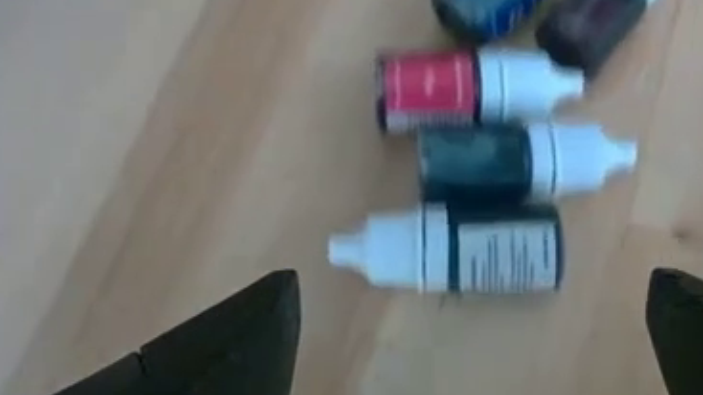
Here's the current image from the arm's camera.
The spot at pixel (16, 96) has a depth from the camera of 17 cm.
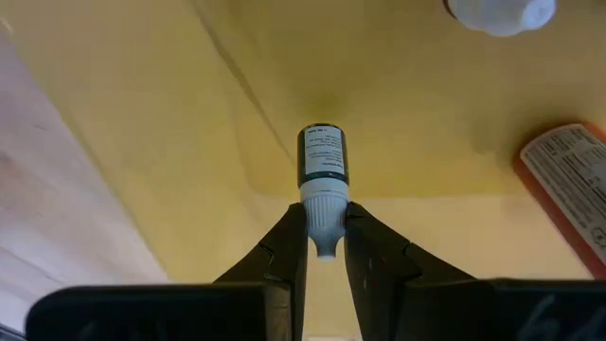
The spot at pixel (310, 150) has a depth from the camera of 11 cm.
